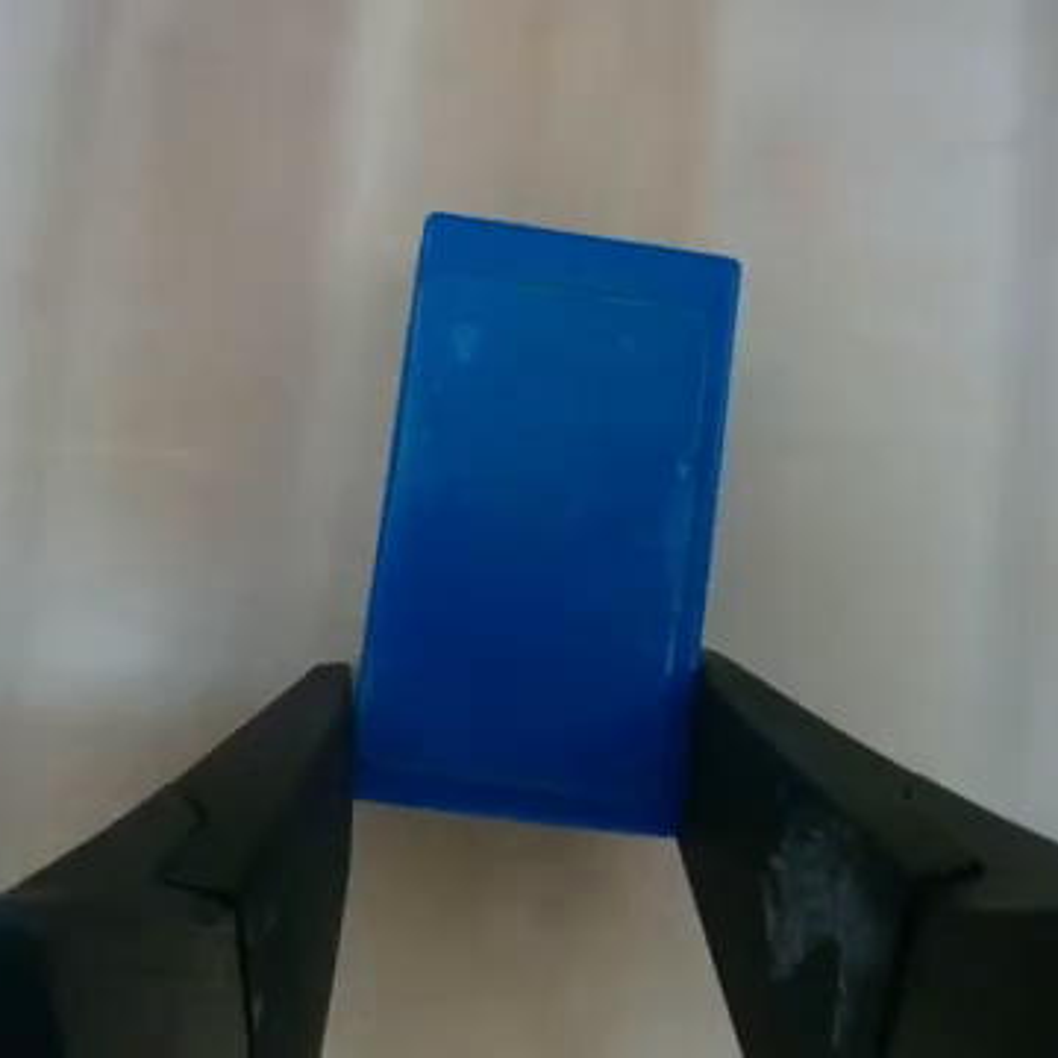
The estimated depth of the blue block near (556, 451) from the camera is 10 centimetres.
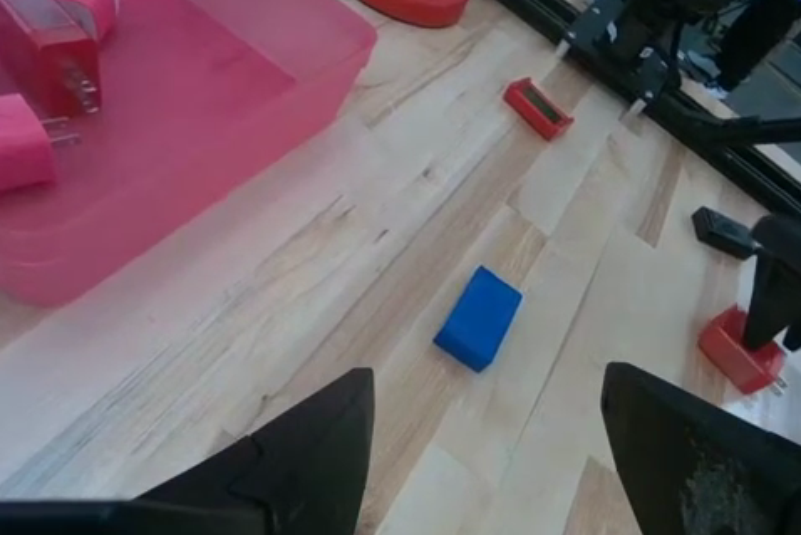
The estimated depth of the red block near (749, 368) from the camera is 42 centimetres.
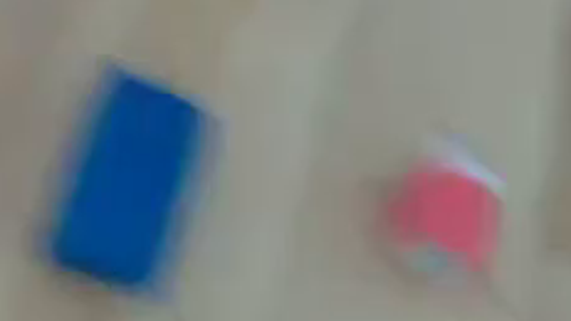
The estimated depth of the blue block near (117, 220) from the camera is 24 centimetres.
